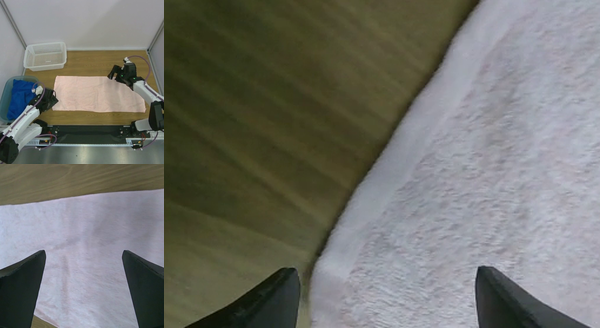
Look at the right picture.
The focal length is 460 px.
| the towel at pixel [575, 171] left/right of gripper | right |
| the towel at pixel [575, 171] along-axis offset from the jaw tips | 5.2 centimetres |
